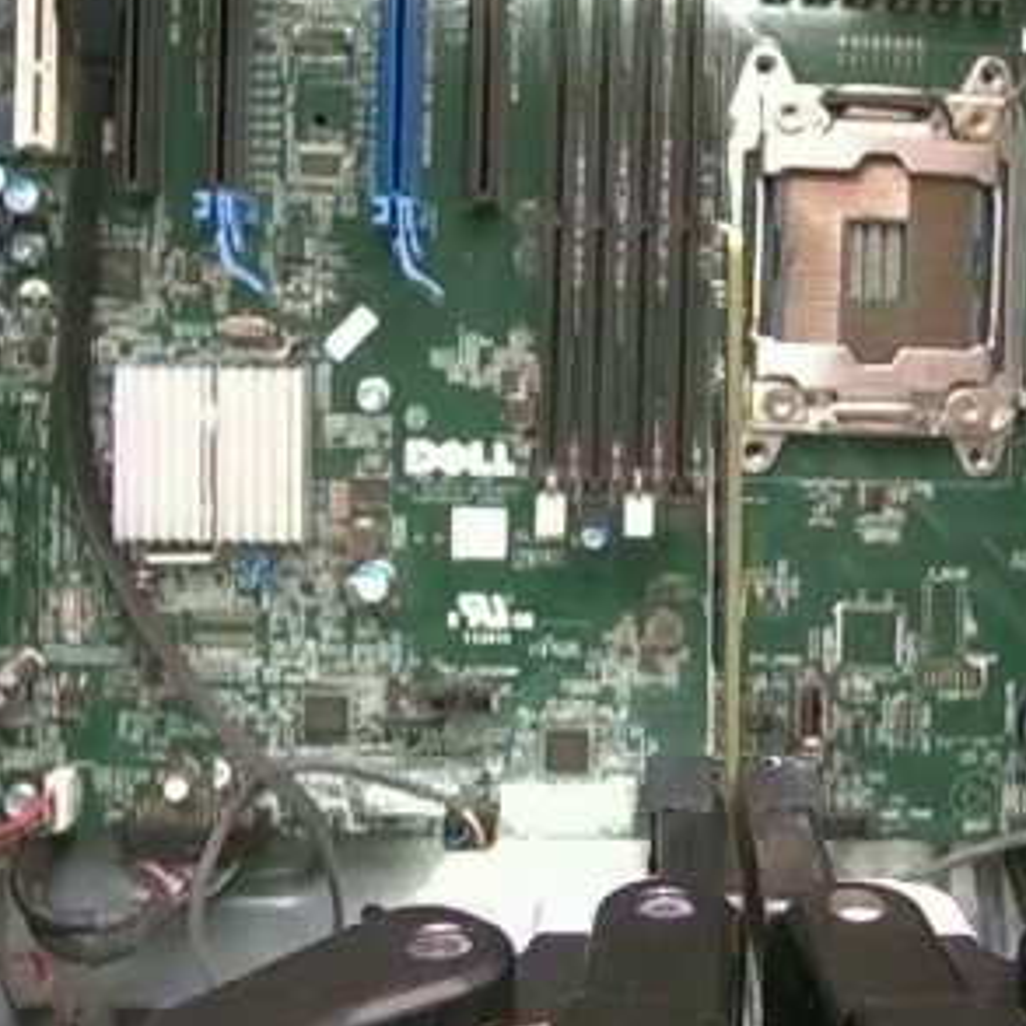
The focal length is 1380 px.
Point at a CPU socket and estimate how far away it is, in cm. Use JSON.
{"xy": [884, 190], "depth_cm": 33.9}
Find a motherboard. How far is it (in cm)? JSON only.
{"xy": [663, 232], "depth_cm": 33.6}
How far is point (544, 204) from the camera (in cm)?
33.4
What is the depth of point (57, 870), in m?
0.333
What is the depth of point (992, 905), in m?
0.364
